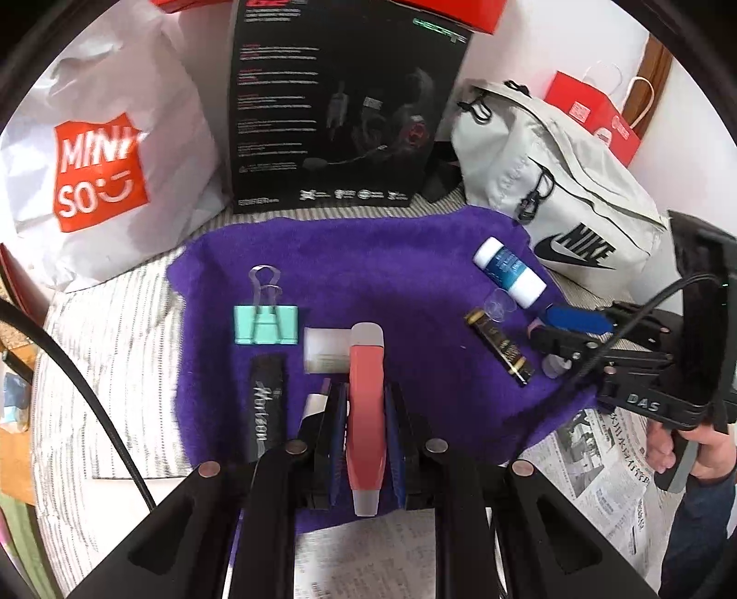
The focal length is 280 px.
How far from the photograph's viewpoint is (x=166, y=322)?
0.605ft

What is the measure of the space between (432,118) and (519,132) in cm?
9.5

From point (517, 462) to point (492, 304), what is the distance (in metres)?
0.211

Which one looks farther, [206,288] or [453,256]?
[453,256]

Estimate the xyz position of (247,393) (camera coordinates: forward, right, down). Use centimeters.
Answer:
(16.4, -7.4, 4.6)

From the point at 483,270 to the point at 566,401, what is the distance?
6.02 inches

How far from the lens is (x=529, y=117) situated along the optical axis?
0.651 ft

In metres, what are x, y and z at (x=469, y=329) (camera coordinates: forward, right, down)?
(0.230, 0.090, 0.008)

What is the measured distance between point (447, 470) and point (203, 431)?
12.0cm

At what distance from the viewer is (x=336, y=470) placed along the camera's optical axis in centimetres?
8.1

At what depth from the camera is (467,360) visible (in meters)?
0.213

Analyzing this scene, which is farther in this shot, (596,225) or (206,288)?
(596,225)

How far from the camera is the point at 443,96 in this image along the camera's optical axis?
206mm

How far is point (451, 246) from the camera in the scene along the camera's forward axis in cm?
27.0

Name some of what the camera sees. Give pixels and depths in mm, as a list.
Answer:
- red-bodied marker (365, 414): 114 mm
- purple towel (406, 257): 259 mm
- mint binder clip (266, 325): 182 mm
- white cylinder (324, 349): 166 mm

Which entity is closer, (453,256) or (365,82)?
(365,82)

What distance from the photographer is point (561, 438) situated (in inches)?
7.55

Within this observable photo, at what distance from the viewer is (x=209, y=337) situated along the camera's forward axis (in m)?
0.161
